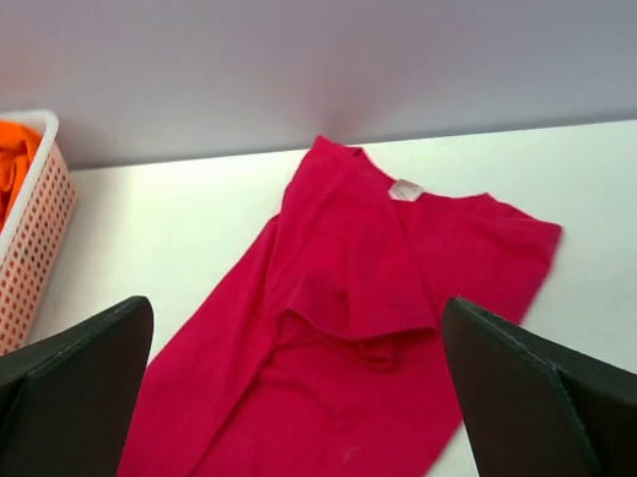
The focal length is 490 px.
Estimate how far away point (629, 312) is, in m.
0.361
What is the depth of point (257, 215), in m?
0.501
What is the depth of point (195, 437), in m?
0.386
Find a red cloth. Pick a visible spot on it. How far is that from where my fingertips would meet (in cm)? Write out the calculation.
Where the fingertips would meet: pixel (287, 300), depth ≈ 14.9 cm
Red cloth: pixel (297, 407), depth ≈ 37.9 cm
Forward = object depth − fingertip depth = 37.9 − 14.9 = 23.0 cm
Right of the fingertips ≈ 0.3 cm
Down from the fingertips ≈ 11.3 cm
Total distance = √(forward² + right² + down²) = √(23.0² + 0.3² + 11.3²) = 25.6 cm
